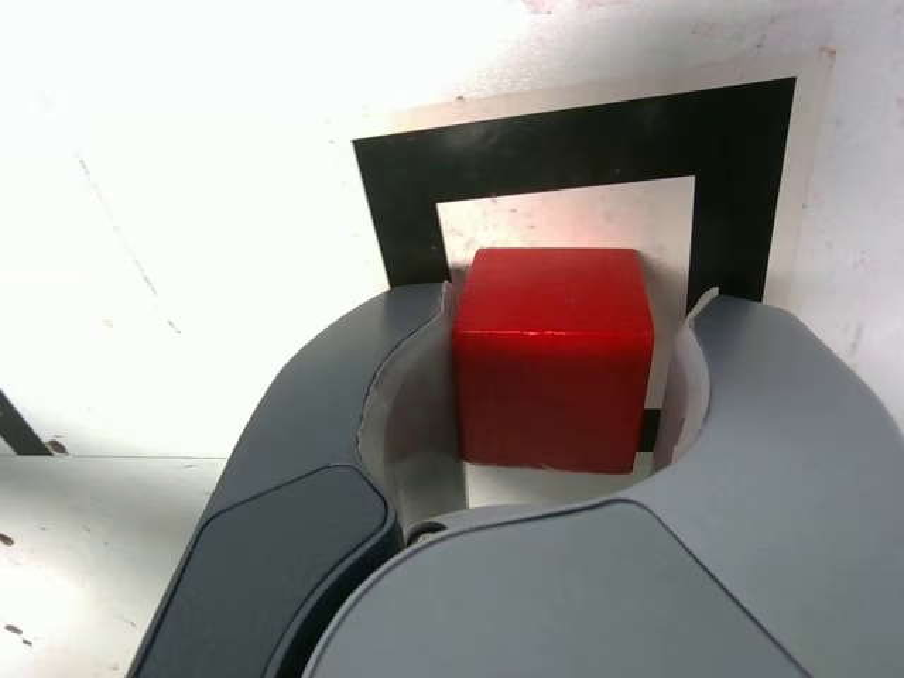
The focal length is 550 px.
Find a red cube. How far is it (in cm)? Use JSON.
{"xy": [554, 324], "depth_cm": 11.0}
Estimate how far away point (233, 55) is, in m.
0.13
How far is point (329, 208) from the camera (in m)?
0.14
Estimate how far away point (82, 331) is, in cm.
18.7
